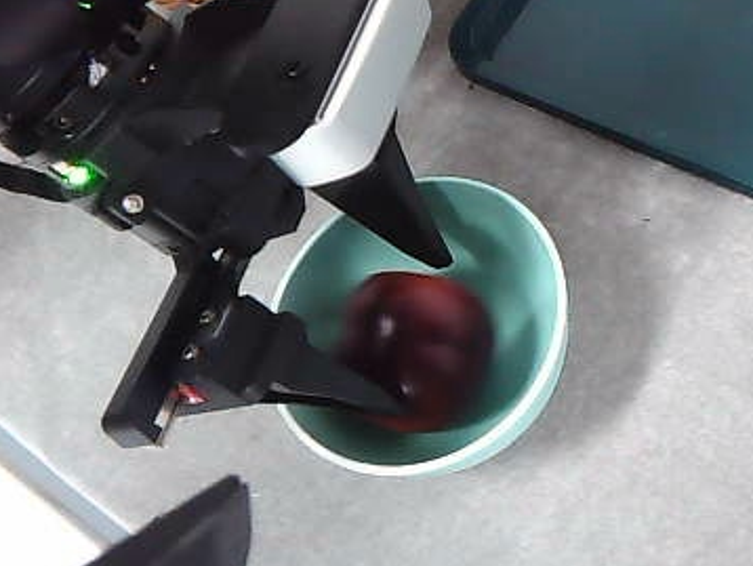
Of the left or right border of the picture, which does the bowl at <533, 283> sit nearer to?
A: right
B: left
A

Drag the bowl at <533, 283> horizontally toward the nearest side edge of the frame. Which of its sides is at the back, left or right?
A: left
B: right
A

